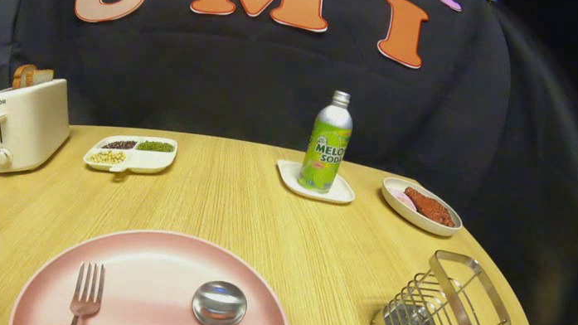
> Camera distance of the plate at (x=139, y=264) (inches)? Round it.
Looks like 8 in.
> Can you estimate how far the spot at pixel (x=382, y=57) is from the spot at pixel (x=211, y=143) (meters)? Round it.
0.54 m or so.
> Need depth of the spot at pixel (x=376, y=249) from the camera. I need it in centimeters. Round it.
About 34 cm.
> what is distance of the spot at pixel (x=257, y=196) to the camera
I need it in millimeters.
About 403 mm.
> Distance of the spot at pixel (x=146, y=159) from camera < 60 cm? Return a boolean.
true
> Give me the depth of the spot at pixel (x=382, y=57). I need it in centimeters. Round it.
Roughly 67 cm.
